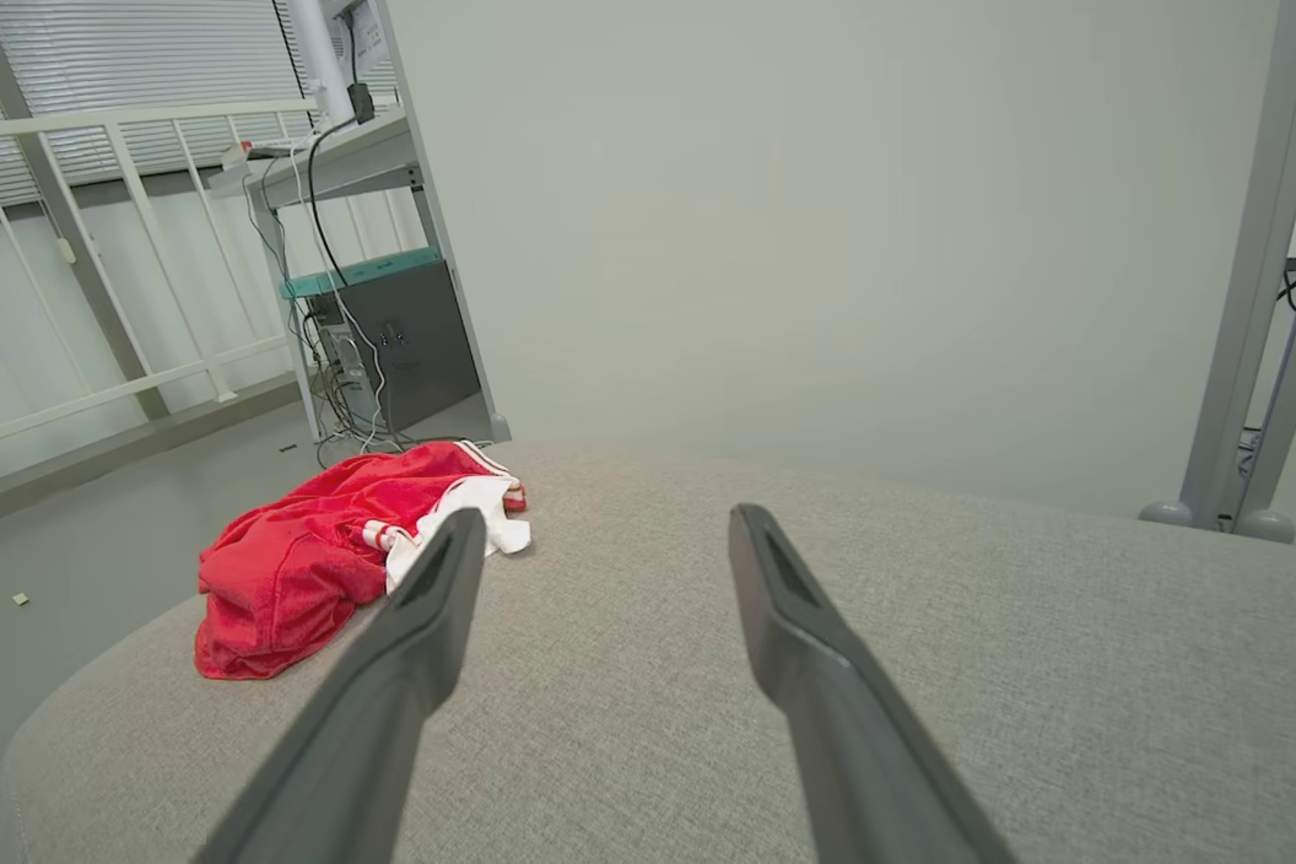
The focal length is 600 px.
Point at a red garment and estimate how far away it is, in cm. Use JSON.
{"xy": [296, 559], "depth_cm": 34.5}
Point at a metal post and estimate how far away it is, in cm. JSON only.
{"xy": [154, 405], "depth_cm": 219.3}
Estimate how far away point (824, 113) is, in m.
0.587
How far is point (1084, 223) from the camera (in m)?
0.497
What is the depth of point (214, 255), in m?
2.185
